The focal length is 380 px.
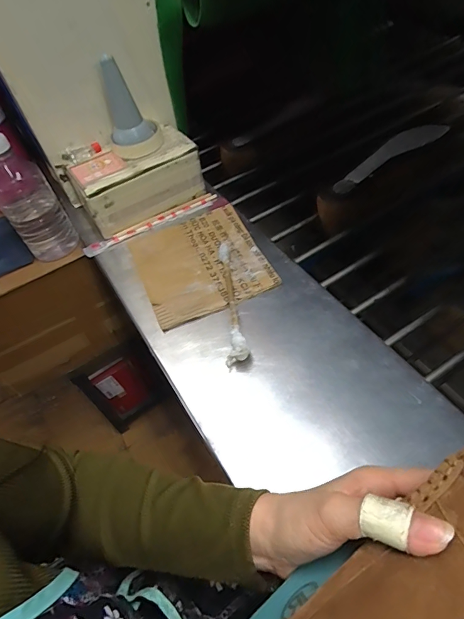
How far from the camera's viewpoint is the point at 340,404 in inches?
16.36

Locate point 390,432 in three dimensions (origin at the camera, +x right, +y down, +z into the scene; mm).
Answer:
(162, 126, 392)

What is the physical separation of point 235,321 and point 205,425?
0.13 m

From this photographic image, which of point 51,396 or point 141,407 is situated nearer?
point 141,407

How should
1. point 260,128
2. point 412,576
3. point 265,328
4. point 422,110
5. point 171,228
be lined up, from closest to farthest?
point 412,576 < point 265,328 < point 171,228 < point 260,128 < point 422,110

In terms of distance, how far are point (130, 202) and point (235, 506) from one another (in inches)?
19.48

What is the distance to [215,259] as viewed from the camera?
1.846ft

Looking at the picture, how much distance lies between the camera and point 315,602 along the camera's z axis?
19.3 cm

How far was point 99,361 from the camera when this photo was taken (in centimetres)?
97.5

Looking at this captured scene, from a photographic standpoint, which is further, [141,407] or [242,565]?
[141,407]

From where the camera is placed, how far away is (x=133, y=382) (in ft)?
3.75

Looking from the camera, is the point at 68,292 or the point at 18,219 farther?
the point at 68,292

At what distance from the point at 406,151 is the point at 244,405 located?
19.74 inches

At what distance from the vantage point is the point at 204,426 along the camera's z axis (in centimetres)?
41.7

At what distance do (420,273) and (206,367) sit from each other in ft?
1.94

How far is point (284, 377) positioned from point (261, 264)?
17.9 centimetres

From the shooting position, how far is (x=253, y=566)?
246 mm

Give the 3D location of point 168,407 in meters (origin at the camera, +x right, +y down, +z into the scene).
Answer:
(-0.205, 0.320, 1.248)

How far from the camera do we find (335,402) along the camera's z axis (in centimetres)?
41.7

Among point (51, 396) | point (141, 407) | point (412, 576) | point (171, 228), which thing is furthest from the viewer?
point (51, 396)

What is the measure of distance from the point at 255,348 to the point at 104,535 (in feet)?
0.82

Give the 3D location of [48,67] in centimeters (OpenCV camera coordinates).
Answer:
(-26.5, -34.8, 55.4)

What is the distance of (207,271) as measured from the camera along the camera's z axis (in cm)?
55.5
